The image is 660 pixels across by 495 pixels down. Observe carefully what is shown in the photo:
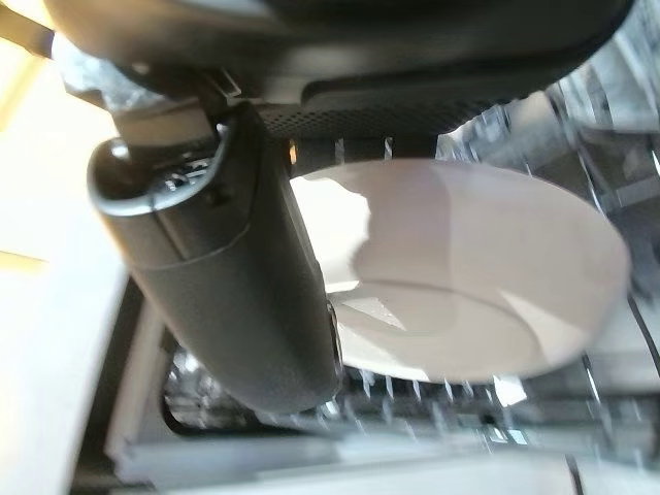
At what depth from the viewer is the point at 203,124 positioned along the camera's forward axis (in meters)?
0.048

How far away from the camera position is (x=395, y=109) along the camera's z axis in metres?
0.070

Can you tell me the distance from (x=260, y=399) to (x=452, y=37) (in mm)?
89

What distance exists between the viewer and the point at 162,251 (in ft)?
0.171

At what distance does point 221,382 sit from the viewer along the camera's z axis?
3.20 inches

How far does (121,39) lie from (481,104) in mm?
60

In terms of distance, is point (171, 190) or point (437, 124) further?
point (437, 124)

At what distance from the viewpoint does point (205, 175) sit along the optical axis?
0.048m

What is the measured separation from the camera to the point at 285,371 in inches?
3.13

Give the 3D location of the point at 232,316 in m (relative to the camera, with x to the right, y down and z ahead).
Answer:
(-0.020, 0.012, 0.063)

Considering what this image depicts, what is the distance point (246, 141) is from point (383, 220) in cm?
6.3

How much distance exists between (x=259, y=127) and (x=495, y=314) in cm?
11.7

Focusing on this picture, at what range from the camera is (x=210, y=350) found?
7.0 cm

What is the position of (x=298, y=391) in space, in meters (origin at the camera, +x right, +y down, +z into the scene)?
(-0.009, 0.037, 0.087)

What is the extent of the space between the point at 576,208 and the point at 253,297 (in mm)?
119

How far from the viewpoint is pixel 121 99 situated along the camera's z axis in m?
0.045

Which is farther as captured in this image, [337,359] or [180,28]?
[337,359]

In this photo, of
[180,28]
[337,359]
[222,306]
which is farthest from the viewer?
[337,359]

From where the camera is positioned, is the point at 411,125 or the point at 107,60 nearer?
the point at 107,60

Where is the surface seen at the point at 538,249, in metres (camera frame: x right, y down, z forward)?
(0.077, -0.004, 0.115)

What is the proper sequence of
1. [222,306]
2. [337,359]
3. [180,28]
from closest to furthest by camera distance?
[180,28] < [222,306] < [337,359]

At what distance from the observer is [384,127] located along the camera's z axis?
0.266 feet

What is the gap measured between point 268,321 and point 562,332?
13.7 cm
